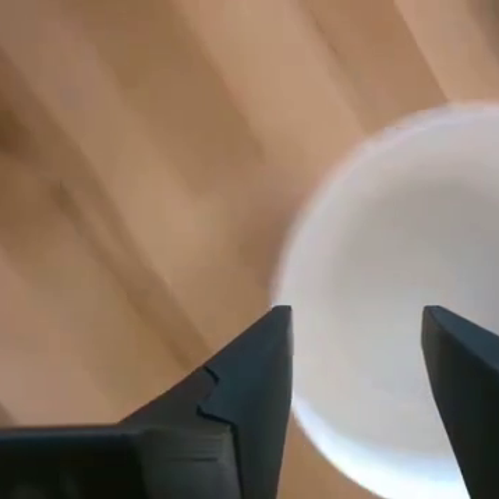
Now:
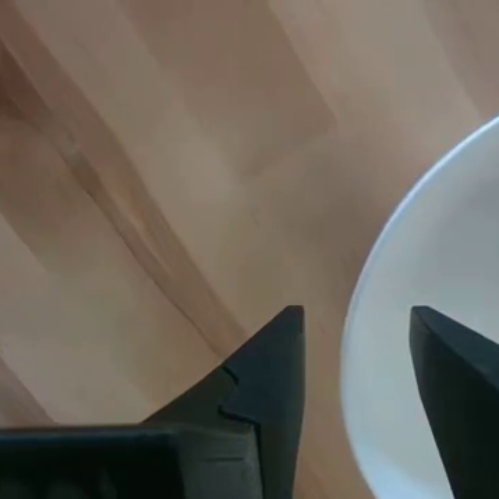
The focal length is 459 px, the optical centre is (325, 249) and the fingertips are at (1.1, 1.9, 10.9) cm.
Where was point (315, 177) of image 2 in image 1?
[251, 197]
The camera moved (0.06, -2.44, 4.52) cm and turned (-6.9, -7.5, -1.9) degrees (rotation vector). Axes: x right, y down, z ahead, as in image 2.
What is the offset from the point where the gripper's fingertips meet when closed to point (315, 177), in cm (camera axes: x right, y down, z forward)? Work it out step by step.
Match in image 1: (251, 197)
Lens distortion: small
Corrected for the turn = (251, 197) rotated by (6.9, 7.5, 1.9) degrees = (314, 139)
Parallax in y = 139 - 177 = -38 px
Pixels from centre = 139 - 249 = -110 px
Depth = (focal length · move down - pixels from centre · move ahead) / parallax = (459 · (-2.44) - (-110) · 4.52) / (-38) = (-1119.96 - (-497.2)) / (-38) = -622.76 / (-38) = 16.4 cm
Right of the camera = (x - centre x) · depth / focal length = (315 - 325) · 16.4 / 459 = -0.4 cm
Down from the camera = (y - centre y) · depth / focal length = (177 - 249) · 16.4 / 459 = -2.6 cm
Offset = (right, down, depth) - fingertips = (-0.4, -2.6, 16.4) - (1.1, 1.9, 10.9) = (-1.5, -4.5, 5.5) cm
Between the fingers? no
